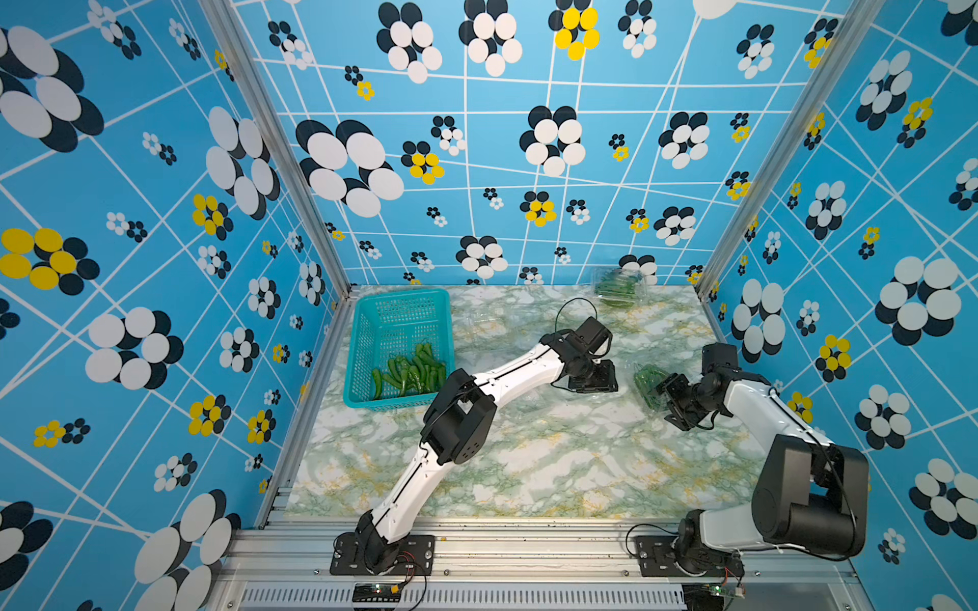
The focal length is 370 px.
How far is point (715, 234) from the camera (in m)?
1.111
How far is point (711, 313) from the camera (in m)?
1.225
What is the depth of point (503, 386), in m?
0.597
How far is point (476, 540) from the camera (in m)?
0.782
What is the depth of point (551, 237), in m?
1.129
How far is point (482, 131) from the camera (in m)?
0.894
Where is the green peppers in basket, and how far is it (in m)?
(402, 373), 0.968 m
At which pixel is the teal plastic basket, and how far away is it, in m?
(398, 336), 1.112 m
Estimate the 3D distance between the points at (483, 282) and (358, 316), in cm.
41.8
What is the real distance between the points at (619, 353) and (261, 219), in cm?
96.4
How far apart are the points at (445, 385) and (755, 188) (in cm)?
94.7
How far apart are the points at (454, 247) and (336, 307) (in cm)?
44.4
